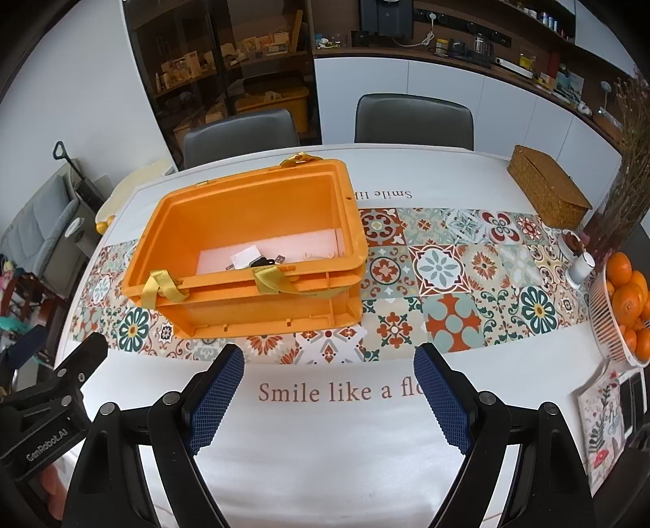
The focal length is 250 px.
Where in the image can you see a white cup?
(581, 266)

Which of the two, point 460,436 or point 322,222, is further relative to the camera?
point 322,222

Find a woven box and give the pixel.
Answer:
(547, 191)

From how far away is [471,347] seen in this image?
0.31 metres

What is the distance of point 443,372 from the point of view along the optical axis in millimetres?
88

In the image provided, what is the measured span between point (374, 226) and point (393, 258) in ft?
0.26

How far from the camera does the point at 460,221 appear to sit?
447 mm

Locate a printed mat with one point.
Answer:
(605, 423)

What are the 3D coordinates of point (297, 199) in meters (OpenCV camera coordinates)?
(-0.047, -0.121, 0.363)

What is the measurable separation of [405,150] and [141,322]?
753mm

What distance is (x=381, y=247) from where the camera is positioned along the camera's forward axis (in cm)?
41.8

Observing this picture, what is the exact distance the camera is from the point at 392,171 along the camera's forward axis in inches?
21.63

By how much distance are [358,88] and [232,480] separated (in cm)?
125.2

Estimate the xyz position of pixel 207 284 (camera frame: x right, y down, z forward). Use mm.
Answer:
(-118, 5, 224)

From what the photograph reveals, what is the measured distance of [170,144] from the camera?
40.72 inches

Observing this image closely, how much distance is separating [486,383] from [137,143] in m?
2.12

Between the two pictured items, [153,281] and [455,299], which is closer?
[153,281]

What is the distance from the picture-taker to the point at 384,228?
17.45 inches

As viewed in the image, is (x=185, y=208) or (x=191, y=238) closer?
(x=185, y=208)

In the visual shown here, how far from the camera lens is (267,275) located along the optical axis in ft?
0.70
